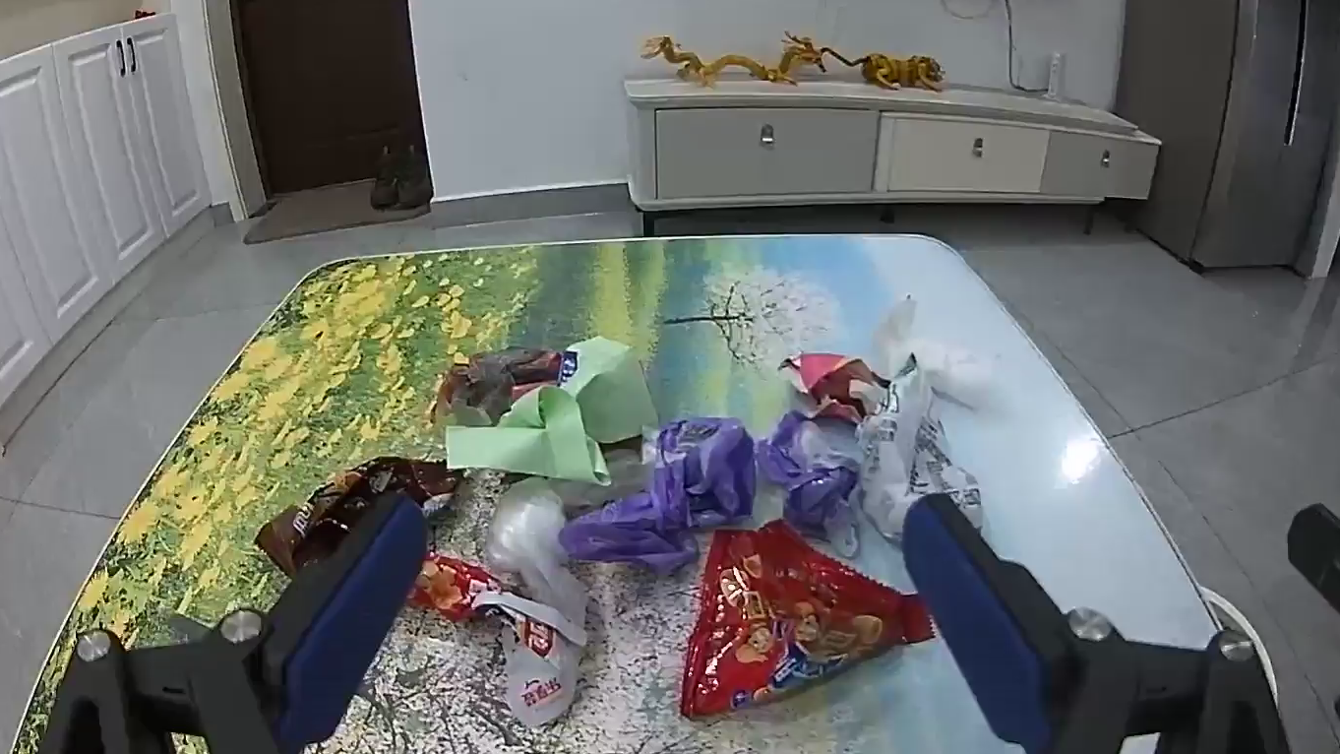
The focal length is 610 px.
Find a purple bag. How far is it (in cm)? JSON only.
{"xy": [703, 459], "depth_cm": 23.3}
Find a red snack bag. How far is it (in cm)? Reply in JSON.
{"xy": [785, 614], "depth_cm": 17.6}
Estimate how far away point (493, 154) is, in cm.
167.3
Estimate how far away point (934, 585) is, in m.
0.093
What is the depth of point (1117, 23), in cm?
155.5
